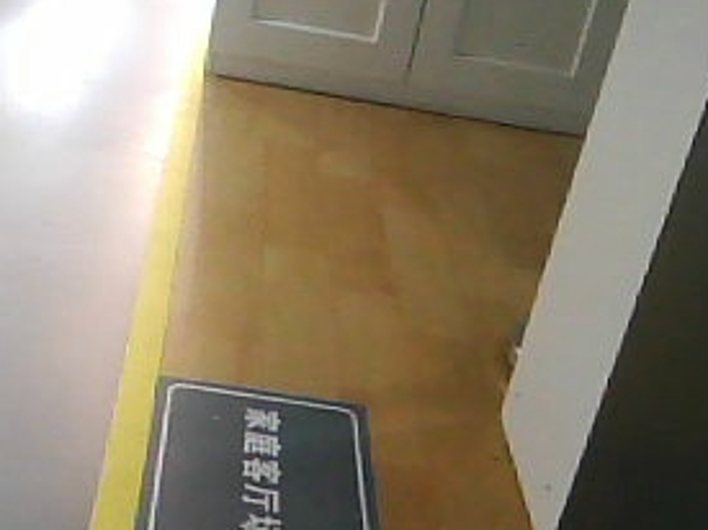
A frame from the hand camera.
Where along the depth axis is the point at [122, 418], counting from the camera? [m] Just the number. 1.813
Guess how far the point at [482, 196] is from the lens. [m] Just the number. 2.795
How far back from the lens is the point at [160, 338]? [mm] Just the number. 2026
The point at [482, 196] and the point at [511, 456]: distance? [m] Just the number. 0.993
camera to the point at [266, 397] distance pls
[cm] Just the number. 192.0
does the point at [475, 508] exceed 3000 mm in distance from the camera No
